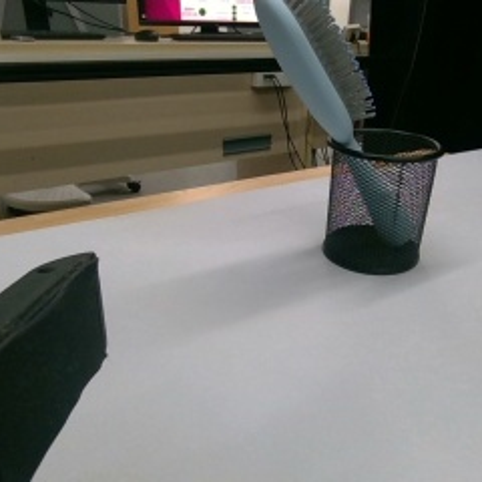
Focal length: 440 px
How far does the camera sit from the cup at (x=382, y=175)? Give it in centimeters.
31.2 centimeters

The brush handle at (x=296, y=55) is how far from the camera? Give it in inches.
10.9 inches

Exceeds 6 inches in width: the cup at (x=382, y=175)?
nope

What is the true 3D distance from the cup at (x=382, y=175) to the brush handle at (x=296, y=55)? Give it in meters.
0.102 meters

